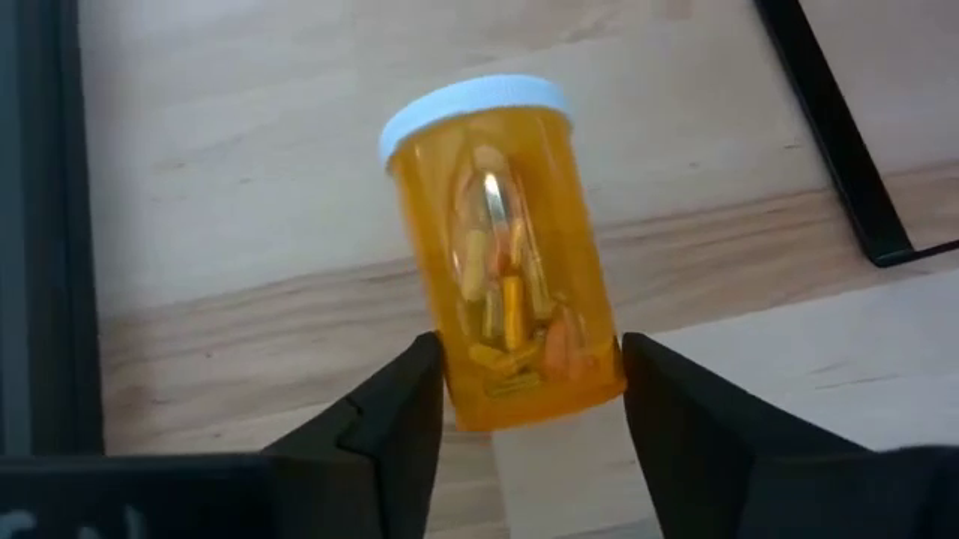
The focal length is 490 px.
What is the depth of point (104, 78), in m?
0.154
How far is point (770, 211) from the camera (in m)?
0.130
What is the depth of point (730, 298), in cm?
12.7
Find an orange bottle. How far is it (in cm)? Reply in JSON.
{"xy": [502, 255], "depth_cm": 9.7}
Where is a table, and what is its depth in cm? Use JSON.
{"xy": [227, 180], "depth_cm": 14.4}
